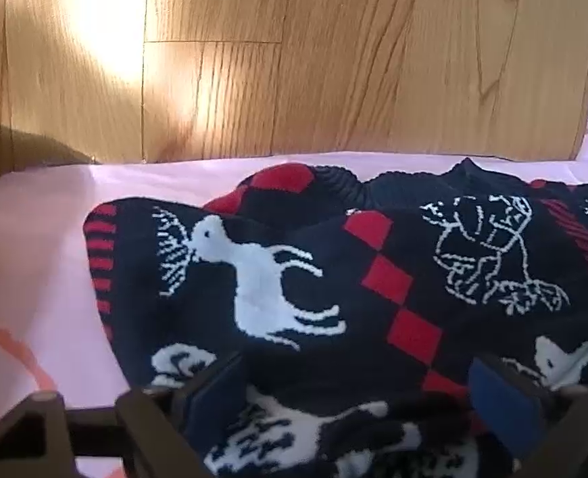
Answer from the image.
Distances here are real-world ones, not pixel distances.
What is the distance between the point at column 388, row 77 and the point at column 151, row 255, measured point to point? No need to be exact.
Answer:
Close to 9 in.
Please give distance of the point at column 522, row 245 from the point at column 530, row 329. No need to be exact.
Answer:
About 2 in.
Compared with the point at column 530, row 329, is the point at column 147, row 6 closer to the camera?
Answer:
Nope
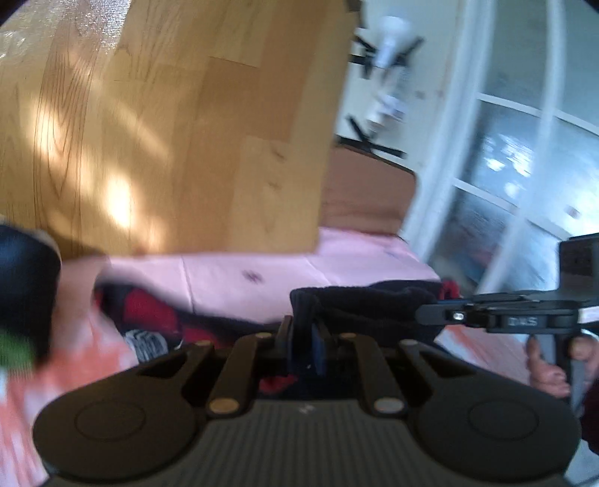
What is the distance between the point at column 285, row 251 and the point at column 520, row 206, measured point to point? No need to be exact.
Answer:
Close to 23 in.
Please give distance of the point at column 432, row 34 from the point at column 268, row 120. No need to be exact.
Answer:
About 21 in.
Compared with the point at column 403, row 137, is the point at column 268, row 120 closer to the camera?
Answer:
Yep
